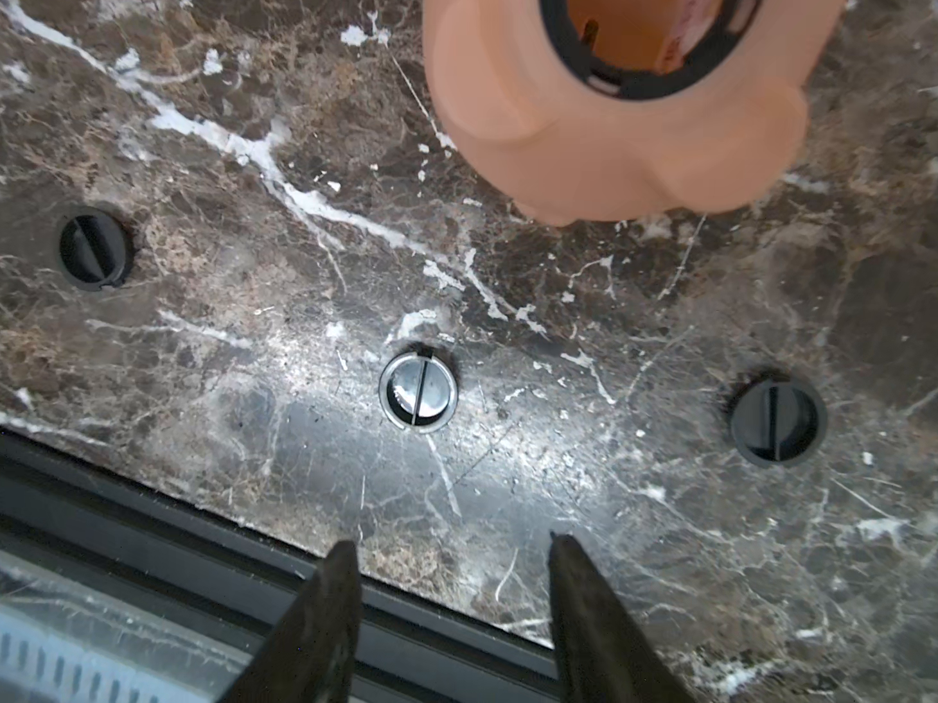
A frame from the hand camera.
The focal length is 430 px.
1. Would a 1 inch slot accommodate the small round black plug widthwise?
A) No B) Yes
A)
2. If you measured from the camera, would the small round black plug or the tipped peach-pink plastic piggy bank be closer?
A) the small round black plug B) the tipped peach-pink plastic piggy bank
B)
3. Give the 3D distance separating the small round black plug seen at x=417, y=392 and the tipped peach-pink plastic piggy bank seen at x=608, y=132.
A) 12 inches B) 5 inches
B)
